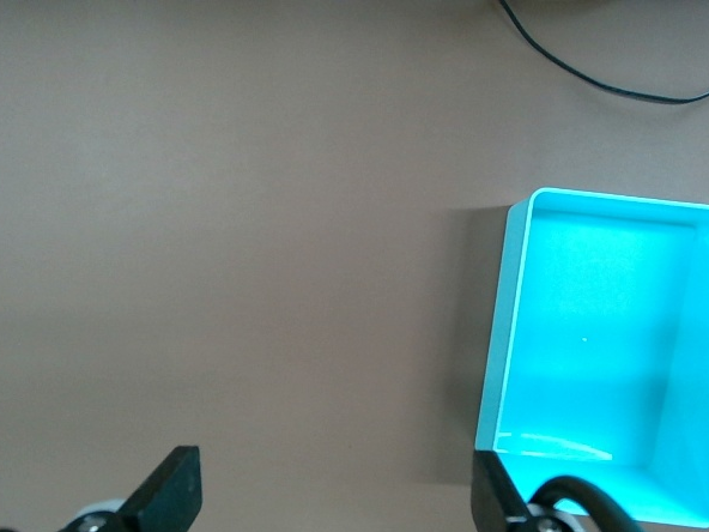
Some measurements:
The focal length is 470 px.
Euclidean distance to the box @ (503, 348) from fingertips (cm)	33.2
